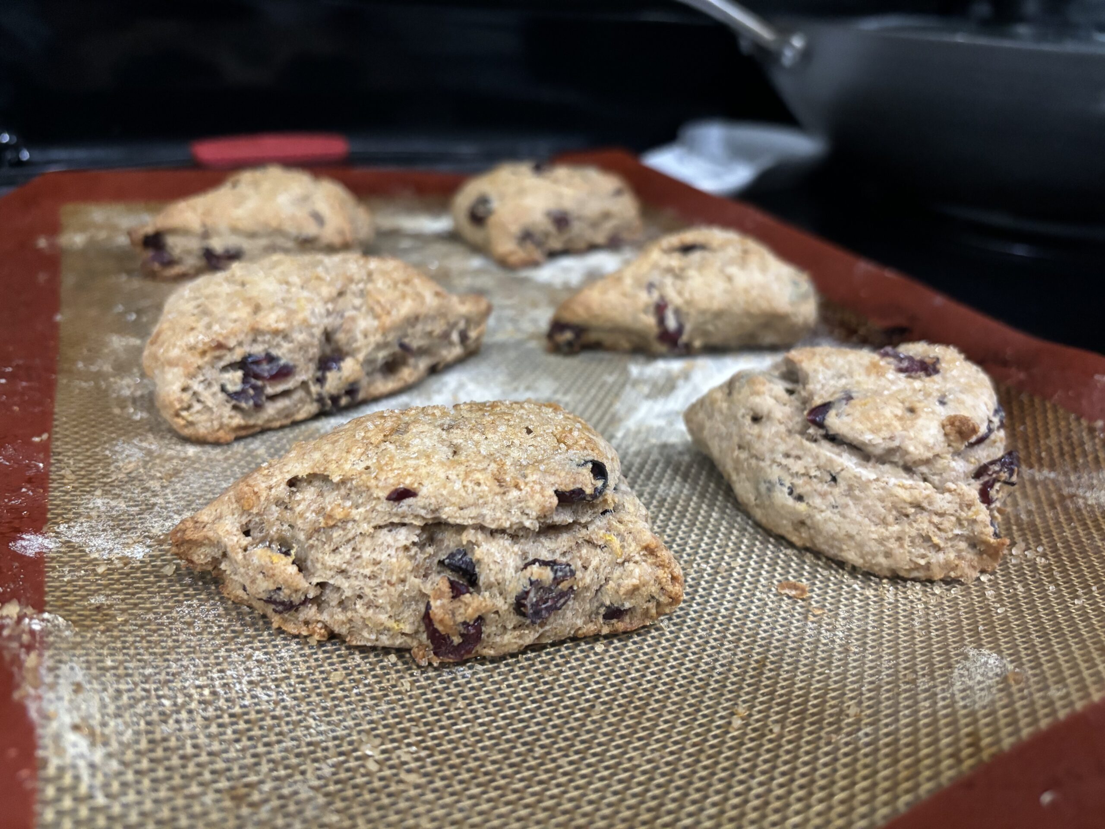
Does the scone near (x=442, y=534) or the dried cranberry near (x=257, y=377) sit farther from the camera? -> dried cranberry
Is the surface at (x=433, y=543) out past 5.2 inches from the camera? Write 1 for yes and 0 for no. -> 1
Checking: how far is the surface at (x=234, y=10) from my camera right now (inches)? -> 14.6
how far away is the surface at (x=557, y=588) from the camera in this shot
Report lengths in inches. -> 8.2
Let me know the depth of the surface at (x=83, y=270). Report lengths in inches. -> 12.3
